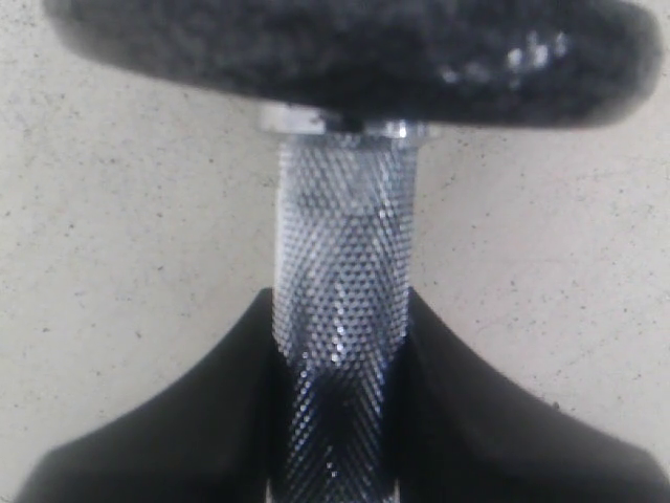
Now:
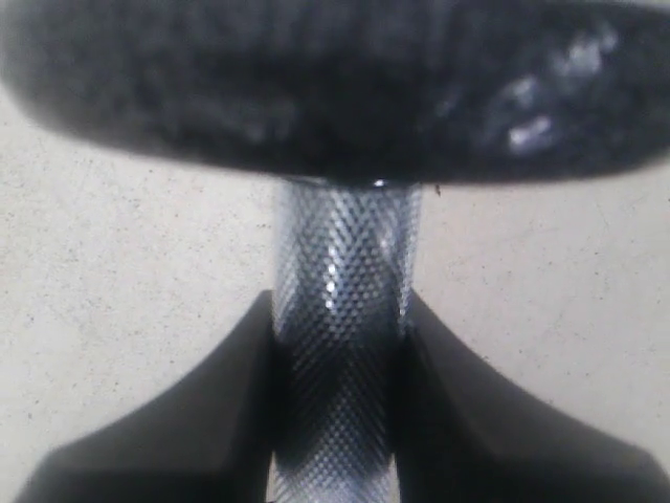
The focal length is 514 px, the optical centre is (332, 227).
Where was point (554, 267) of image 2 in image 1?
out of view
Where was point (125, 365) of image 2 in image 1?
[88, 204]
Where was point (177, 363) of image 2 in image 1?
[168, 220]
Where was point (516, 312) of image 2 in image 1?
[640, 263]
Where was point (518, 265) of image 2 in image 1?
[666, 203]
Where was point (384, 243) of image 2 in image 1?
moved
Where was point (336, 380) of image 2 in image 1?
moved
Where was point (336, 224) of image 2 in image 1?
moved
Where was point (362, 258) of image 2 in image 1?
moved
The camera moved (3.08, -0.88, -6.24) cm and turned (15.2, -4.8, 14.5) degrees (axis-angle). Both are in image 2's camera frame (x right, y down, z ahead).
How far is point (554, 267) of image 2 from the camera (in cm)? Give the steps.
Same point in image 1: out of view, so can't triangulate
Depth by eye ≈ 19.3 cm
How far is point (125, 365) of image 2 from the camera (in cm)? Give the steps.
Same point in image 1: (88, 204)
Lens distortion: small
With the camera's turn undone = (88, 204) rotated by (-15.2, 4.8, -14.5) degrees = (150, 397)
Parallax in y = 397 - 365 = 32 px
Pixels from centre = 397 - 227 = 170 px
Depth = (focal length · move down - pixels from centre · move ahead) / parallax = (514 · (-0.88) - 170 · (-6.24)) / 32 = (-452.32 - (-1060.8)) / 32 = 608.48 / 32 = 19.0 cm
